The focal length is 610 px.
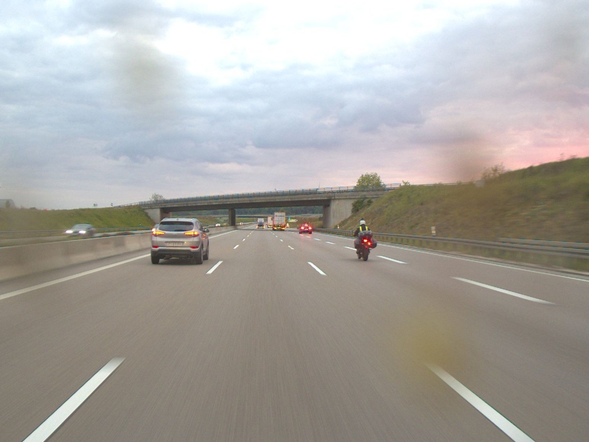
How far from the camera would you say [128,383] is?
5965 mm

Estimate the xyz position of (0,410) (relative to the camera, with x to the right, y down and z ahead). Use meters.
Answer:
(-2.48, 1.52, 5.08)

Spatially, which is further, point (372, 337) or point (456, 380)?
point (372, 337)

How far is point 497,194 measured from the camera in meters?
49.9

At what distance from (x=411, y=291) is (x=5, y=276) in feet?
33.1

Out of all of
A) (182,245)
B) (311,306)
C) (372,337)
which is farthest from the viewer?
(182,245)

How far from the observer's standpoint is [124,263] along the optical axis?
23.6 metres

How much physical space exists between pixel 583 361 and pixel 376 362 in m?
2.42

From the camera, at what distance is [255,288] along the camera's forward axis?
15.0 m

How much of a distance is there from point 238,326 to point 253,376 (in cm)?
319

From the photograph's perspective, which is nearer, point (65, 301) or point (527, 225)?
point (65, 301)

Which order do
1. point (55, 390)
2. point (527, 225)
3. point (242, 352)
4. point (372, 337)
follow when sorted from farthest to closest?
point (527, 225)
point (372, 337)
point (242, 352)
point (55, 390)

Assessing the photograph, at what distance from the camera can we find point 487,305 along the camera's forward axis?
1237cm

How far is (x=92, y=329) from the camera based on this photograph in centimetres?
906

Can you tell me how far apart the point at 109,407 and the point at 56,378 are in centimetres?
122

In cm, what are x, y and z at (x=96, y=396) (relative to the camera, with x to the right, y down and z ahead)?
(-183, 154, 557)

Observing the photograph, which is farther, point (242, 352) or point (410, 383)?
point (242, 352)

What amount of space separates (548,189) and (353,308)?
31.2m

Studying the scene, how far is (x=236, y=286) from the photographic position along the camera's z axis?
1549 cm

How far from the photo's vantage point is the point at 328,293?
46.3 feet

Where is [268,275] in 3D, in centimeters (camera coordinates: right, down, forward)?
(-83, 161, 1902)

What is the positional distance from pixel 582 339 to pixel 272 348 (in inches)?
175

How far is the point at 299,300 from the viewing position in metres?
12.7
